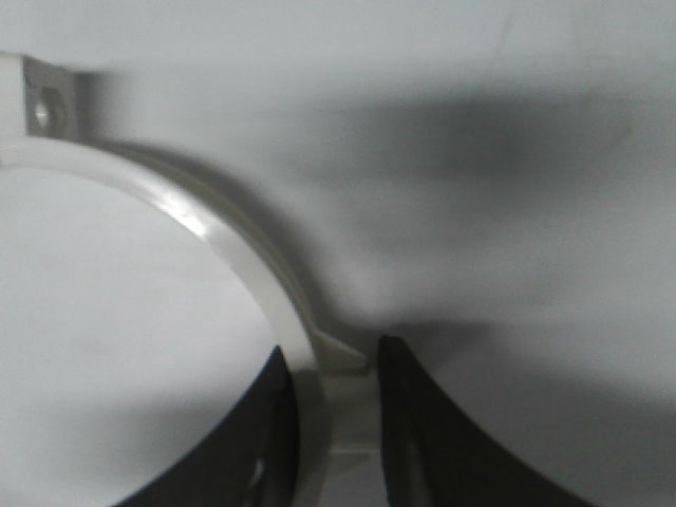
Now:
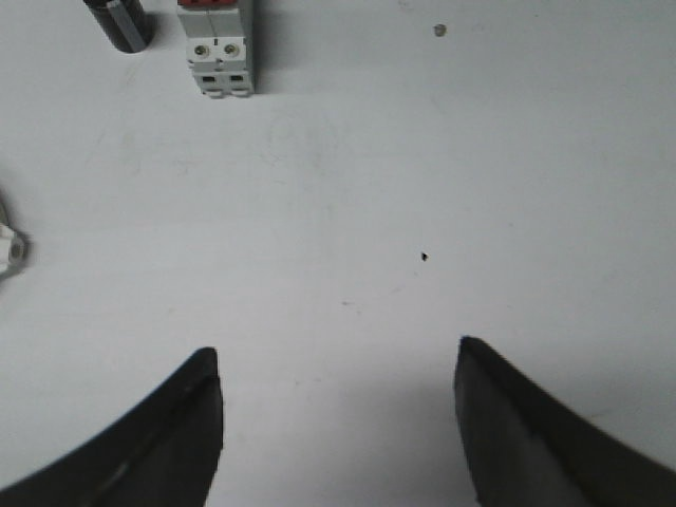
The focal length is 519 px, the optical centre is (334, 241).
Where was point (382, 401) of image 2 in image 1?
out of view
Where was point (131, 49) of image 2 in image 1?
out of view
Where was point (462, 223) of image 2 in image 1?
out of view
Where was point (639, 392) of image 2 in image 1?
out of view
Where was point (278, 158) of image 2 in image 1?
out of view
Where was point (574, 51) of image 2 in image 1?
out of view
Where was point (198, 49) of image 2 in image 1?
out of view
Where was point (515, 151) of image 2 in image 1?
out of view
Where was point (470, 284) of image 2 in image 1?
out of view
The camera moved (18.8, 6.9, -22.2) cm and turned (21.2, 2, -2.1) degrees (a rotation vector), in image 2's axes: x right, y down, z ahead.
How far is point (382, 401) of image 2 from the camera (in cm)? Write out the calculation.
Same point in image 1: out of view, so can't triangulate
Depth ≈ 31.0 cm
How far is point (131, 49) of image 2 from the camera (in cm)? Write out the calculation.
Same point in image 1: out of view, so can't triangulate
Depth ≈ 36.3 cm
